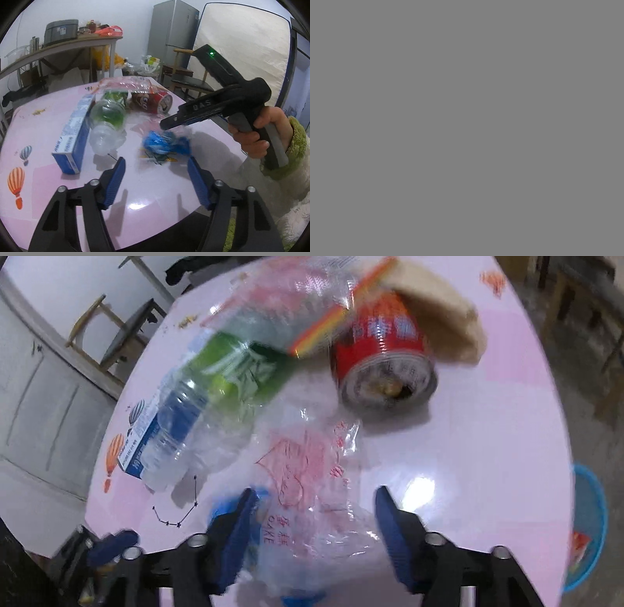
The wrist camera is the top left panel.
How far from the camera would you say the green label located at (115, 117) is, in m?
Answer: It's about 0.190 m away.
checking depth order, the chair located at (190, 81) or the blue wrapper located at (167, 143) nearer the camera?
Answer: the blue wrapper
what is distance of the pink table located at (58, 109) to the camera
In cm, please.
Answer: It's roughly 28.0 cm from the lens.
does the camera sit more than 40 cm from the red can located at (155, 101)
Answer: no
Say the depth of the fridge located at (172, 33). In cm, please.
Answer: 132.4 cm, roughly.
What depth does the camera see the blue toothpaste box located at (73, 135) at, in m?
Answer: Depth: 0.145 m.
